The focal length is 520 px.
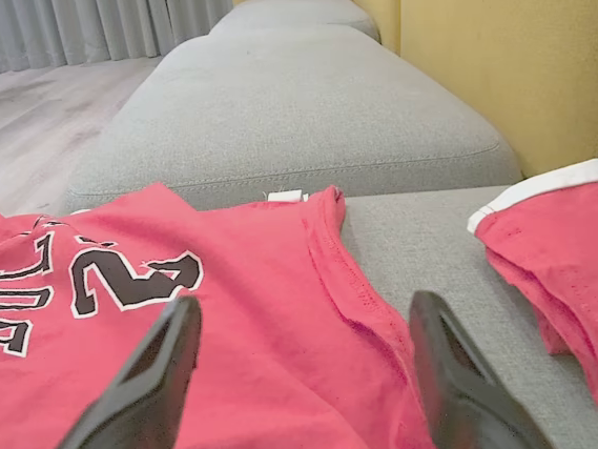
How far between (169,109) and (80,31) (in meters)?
3.203

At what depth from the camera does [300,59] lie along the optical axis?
38.88 inches

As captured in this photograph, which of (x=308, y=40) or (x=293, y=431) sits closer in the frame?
(x=293, y=431)

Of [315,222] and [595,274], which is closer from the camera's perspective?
[595,274]

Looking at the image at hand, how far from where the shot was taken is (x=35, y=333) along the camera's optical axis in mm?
260

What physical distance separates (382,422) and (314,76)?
28.54 inches

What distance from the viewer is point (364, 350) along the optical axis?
21.7 centimetres

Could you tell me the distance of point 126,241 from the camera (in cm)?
35.4

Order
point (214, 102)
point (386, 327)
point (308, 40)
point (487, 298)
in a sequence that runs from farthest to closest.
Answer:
point (308, 40)
point (214, 102)
point (487, 298)
point (386, 327)

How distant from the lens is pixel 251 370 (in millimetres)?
205

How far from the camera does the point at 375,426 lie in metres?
0.189

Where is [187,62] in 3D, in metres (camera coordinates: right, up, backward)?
(-0.224, 0.323, -1.069)

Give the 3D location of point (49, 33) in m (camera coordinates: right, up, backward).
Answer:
(-1.630, 1.247, -3.479)

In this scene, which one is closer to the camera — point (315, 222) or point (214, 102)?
point (315, 222)

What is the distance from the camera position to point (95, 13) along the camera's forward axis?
344.0 cm

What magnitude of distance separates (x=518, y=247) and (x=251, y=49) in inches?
37.17

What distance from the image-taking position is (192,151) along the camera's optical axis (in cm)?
61.3

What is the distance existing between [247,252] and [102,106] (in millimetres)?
2311

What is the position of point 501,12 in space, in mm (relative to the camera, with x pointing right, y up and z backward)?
(272, 284, -718)

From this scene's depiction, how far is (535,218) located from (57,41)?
12.621 feet

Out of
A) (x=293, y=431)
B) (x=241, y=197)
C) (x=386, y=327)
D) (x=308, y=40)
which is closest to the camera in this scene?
(x=293, y=431)

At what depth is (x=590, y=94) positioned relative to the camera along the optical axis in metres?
0.534

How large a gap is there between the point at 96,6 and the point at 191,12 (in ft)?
2.004
